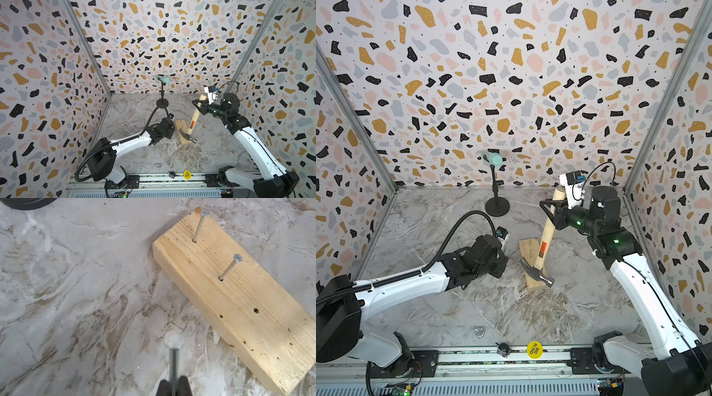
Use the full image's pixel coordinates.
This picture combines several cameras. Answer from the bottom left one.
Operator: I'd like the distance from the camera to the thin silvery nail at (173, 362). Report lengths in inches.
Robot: 4.3 inches, roughly.
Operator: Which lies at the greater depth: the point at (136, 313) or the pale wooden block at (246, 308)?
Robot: The point at (136, 313) lies farther out.
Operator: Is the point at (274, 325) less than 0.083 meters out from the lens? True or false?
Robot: false
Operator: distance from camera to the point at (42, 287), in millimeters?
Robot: Roughly 239 millimeters from the viewpoint.
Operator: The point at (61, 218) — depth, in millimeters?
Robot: 262 millimeters from the camera.
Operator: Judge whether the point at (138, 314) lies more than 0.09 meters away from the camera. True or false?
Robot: true
